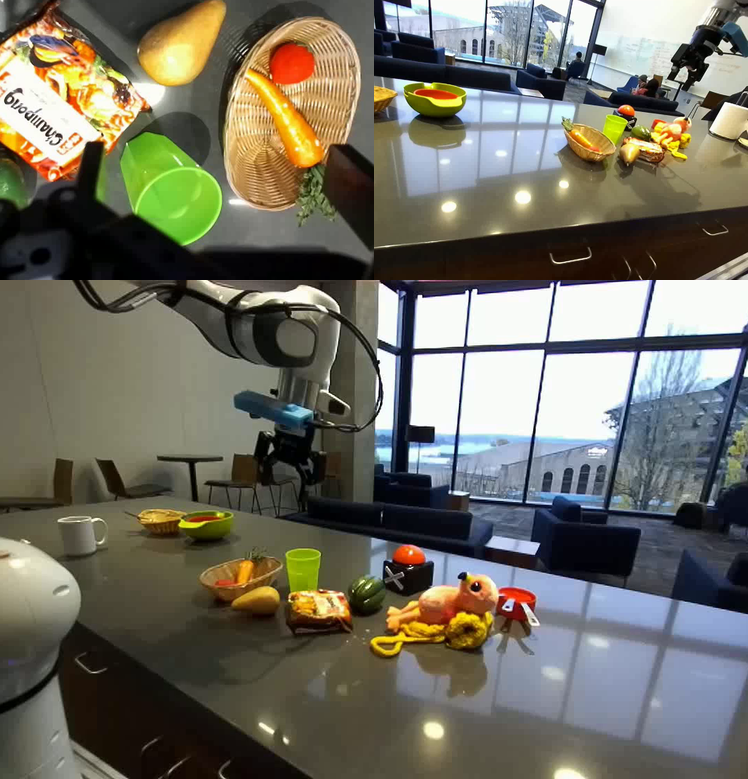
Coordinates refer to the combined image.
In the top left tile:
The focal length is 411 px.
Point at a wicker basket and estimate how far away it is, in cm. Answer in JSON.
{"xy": [332, 90], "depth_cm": 48.3}
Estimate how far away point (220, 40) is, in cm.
45.7
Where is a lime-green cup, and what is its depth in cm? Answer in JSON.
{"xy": [153, 163], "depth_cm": 39.9}
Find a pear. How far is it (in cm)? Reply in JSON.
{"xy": [181, 45], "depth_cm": 38.3}
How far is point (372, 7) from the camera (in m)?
0.496
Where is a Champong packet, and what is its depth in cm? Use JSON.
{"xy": [45, 103], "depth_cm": 39.1}
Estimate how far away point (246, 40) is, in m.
0.465
